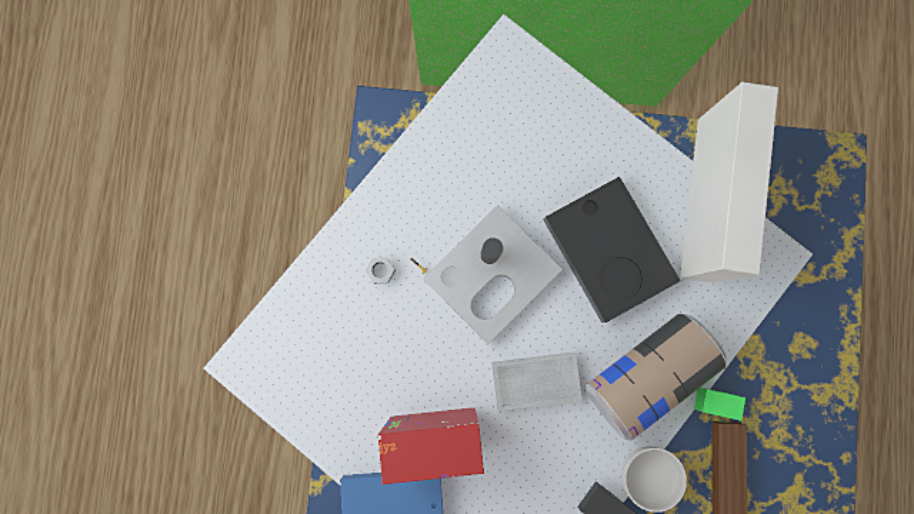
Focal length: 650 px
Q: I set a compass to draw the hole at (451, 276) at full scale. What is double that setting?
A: around 2.1 cm
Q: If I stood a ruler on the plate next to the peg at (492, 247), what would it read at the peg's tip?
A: around 5.8 cm
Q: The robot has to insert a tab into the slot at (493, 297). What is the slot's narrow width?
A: around 2.9 cm
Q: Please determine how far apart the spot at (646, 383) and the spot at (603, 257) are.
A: around 13.1 cm
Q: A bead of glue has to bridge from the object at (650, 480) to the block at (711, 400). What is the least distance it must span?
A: around 5.0 cm
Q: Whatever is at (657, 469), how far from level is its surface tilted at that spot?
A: around 0°
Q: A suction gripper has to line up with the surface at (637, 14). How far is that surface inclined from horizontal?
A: around 90°
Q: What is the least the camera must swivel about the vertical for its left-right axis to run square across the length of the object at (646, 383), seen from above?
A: around 52°
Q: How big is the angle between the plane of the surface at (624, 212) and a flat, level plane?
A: around 0°
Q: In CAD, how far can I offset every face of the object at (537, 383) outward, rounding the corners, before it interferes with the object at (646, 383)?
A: around 0.6 cm
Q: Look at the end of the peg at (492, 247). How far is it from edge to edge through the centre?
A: around 1.9 cm
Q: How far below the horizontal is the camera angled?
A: around 84°
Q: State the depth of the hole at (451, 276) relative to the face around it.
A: around 0.4 cm
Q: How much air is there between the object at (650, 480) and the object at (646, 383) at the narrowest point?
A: around 1.7 cm
